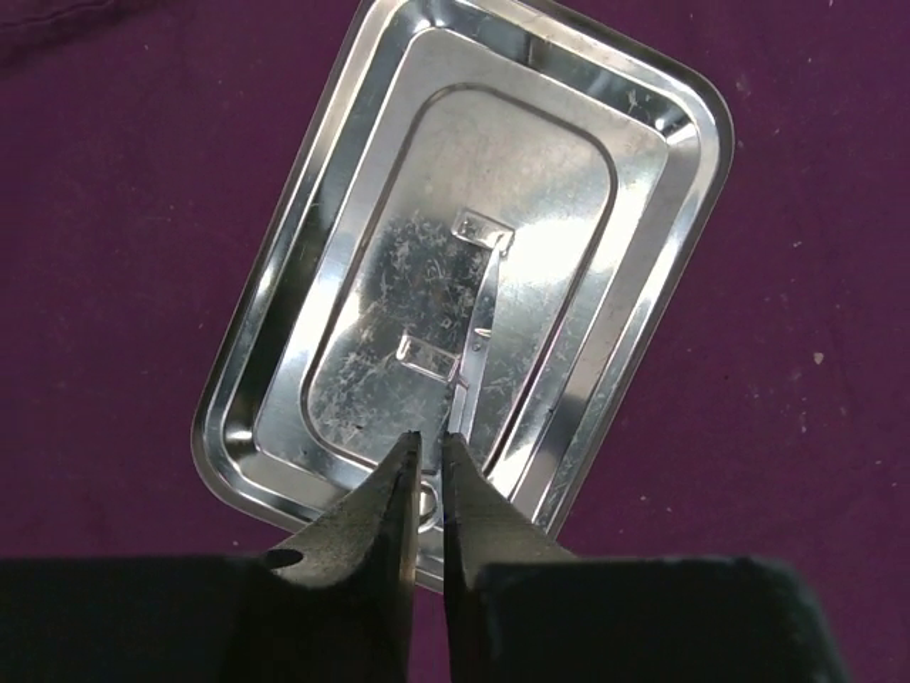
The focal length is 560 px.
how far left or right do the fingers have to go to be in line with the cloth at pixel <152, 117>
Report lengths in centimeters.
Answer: 12.2cm left.
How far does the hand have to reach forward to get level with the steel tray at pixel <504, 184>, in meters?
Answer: 0.128m.
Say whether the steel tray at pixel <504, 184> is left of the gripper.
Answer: No.
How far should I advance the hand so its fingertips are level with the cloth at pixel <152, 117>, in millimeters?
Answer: 146mm.
